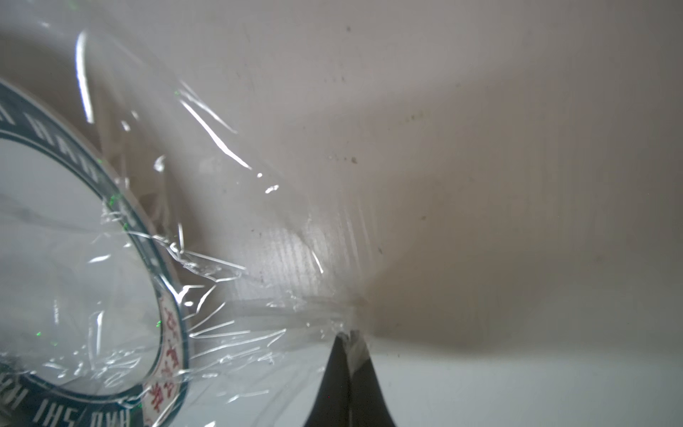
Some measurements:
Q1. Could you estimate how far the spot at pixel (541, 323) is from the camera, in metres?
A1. 0.093 metres

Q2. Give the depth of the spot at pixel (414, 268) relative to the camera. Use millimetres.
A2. 93 millimetres

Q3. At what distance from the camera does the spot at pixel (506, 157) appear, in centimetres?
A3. 7.7 centimetres

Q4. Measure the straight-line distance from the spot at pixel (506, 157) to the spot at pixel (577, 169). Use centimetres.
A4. 2.2 centimetres

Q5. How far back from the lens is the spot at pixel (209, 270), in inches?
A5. 3.8 inches

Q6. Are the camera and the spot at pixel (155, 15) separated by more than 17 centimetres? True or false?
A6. false

